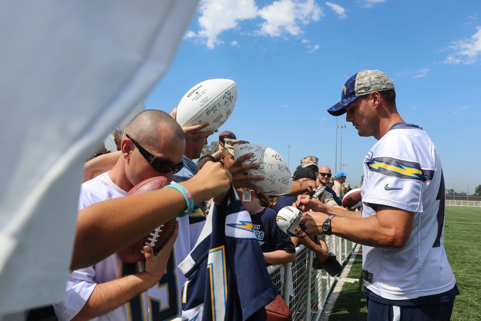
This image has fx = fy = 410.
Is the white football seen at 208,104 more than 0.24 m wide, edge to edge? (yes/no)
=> no
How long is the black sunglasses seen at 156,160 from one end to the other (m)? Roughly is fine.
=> 0.2 m
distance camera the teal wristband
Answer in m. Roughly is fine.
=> 0.8 m
